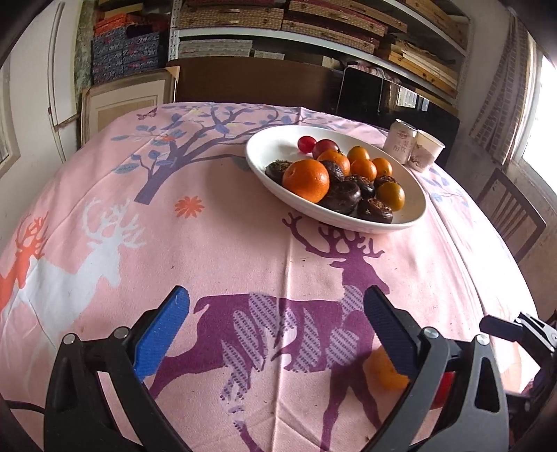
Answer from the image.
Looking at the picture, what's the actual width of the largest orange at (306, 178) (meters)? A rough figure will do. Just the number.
0.04

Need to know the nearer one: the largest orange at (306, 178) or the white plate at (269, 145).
largest orange

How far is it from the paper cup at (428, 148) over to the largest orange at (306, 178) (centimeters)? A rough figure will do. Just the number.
36

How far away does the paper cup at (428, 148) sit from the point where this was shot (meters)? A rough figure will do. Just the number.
0.35

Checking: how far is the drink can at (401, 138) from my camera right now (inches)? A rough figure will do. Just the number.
14

